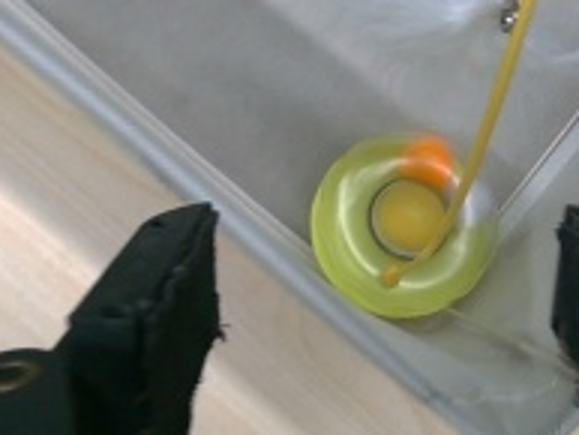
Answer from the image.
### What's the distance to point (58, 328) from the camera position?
37 centimeters

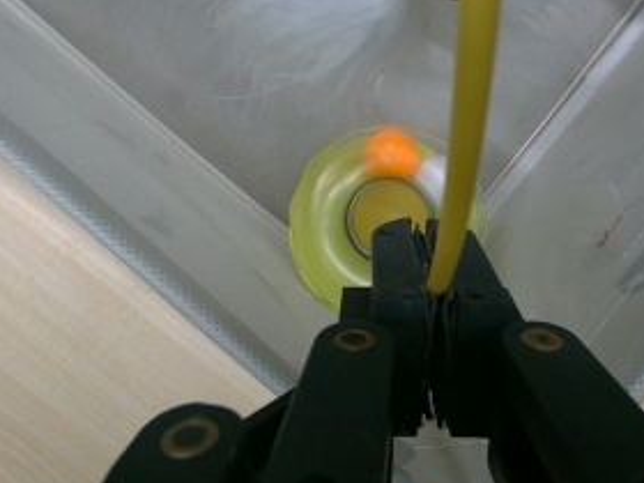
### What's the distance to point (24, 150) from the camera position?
11 centimeters

